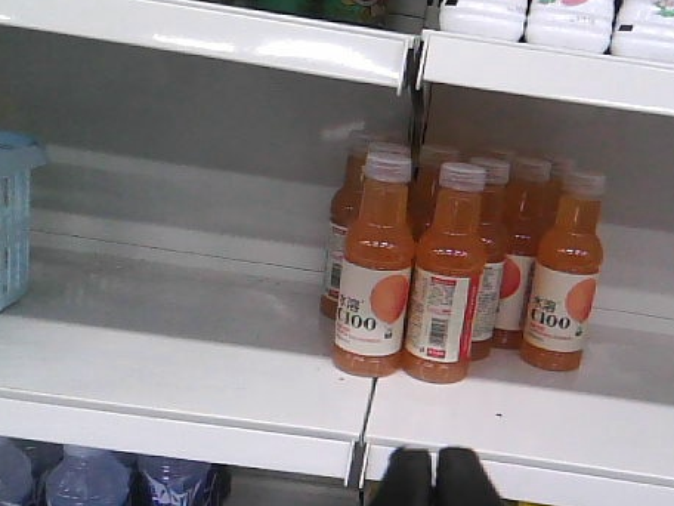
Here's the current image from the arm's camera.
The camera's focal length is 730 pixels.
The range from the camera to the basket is 610 millimetres.
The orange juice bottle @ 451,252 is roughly 56 millimetres across.
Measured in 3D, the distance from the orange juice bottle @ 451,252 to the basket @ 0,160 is 381 millimetres.
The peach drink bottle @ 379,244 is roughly 58 millimetres across.
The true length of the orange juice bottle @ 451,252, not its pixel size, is 197 millimetres.
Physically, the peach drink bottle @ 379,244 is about 200 millimetres in length.
